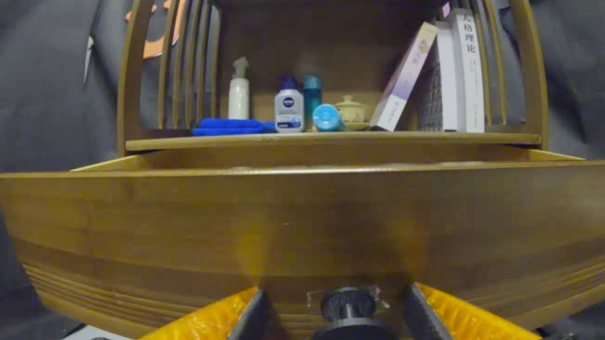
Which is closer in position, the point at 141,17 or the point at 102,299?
the point at 102,299

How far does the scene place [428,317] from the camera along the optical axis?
0.10 metres

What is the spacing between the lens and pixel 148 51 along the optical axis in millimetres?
925

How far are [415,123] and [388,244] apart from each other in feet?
1.86

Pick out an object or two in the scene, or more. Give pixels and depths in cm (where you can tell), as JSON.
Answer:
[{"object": "blue cloth", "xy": [233, 127], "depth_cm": 52.3}, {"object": "countertop", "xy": [457, 136], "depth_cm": 30.0}, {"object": "small lidded pot", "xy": [350, 111], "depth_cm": 56.9}, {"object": "small lotion bottle", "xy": [289, 109], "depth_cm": 61.4}, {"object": "wooden drawer", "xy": [327, 224], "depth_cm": 13.0}, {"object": "black round knob", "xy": [353, 334]}]

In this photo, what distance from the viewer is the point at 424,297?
0.12 m

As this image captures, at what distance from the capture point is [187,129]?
0.50m

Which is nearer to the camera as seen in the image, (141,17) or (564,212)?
(564,212)

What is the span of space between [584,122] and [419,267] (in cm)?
90.8

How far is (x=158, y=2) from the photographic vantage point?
0.90 metres

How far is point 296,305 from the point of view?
0.14 metres

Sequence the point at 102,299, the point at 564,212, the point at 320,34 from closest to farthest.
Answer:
the point at 564,212 → the point at 102,299 → the point at 320,34

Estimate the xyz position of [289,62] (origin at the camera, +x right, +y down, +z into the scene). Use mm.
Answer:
(-36, -282, 640)

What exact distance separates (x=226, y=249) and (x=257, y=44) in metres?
0.63

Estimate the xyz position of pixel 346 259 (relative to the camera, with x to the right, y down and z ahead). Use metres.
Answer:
(0.020, 0.048, 0.133)

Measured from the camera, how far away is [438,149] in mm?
323

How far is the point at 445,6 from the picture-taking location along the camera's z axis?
20.64 inches

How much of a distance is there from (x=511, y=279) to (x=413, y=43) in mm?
471
